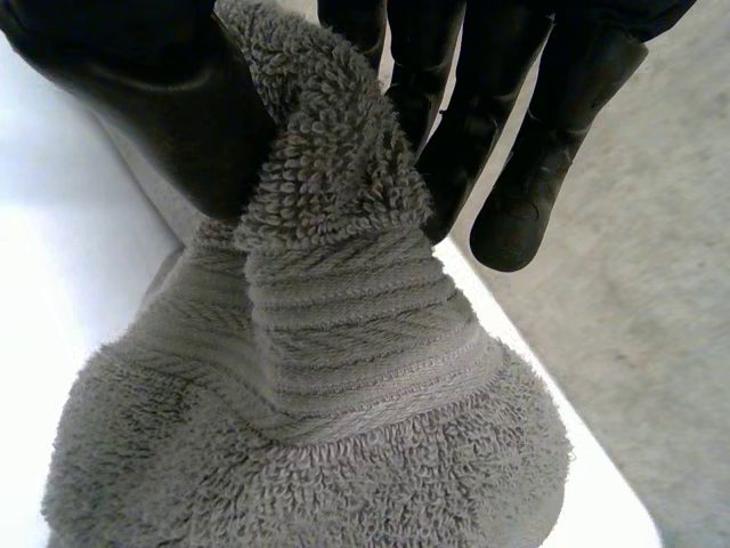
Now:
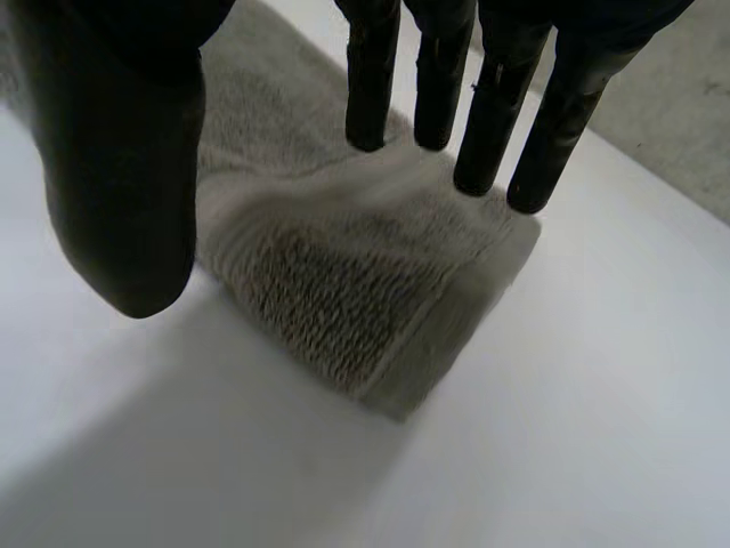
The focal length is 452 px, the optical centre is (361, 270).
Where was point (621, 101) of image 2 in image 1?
[557, 339]
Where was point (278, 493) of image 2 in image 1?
out of view
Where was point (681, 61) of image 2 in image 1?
[603, 329]
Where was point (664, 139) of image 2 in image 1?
[582, 380]
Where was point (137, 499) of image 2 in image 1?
out of view
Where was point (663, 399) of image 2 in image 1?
out of view
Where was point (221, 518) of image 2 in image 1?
out of view
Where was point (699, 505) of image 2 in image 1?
out of view
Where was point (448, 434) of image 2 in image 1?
out of view
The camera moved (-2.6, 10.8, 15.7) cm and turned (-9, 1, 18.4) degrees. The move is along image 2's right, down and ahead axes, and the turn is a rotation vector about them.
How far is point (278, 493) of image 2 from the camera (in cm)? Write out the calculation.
Same point in image 1: out of view, so can't triangulate
Depth ≈ 22.0 cm
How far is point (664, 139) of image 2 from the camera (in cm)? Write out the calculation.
Same point in image 1: (582, 380)
Lens distortion: small
Corrected for the turn = (582, 380) rotated by (9, -1, -18.4) degrees = (581, 236)
Parallax in y = 236 - 139 = 97 px
Pixels from centre = 236 - 270 = -34 px
Depth = (focal length × move down - pixels from centre × move ahead) / parallax = (452 × 10.8 - (-34) × 15.7) / 97 = (4881.6 - (-533.8)) / 97 = 5415.4 / 97 = 55.8 cm
